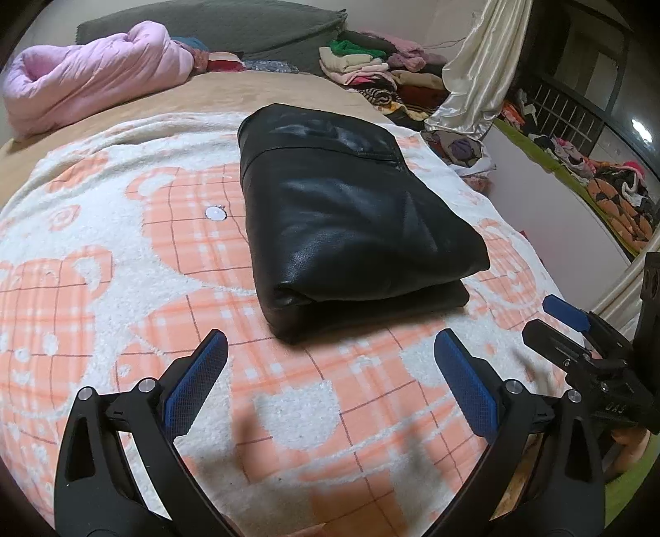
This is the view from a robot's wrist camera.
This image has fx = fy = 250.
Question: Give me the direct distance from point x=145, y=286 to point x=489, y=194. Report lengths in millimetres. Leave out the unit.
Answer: 2010

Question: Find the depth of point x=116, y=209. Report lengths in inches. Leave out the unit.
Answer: 9.1

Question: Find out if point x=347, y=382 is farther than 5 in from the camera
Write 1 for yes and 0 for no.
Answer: 1

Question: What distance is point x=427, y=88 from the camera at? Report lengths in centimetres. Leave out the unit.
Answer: 139.7

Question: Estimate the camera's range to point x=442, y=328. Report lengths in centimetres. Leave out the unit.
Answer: 23.4

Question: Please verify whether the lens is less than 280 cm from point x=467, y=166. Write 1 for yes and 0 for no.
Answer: 1

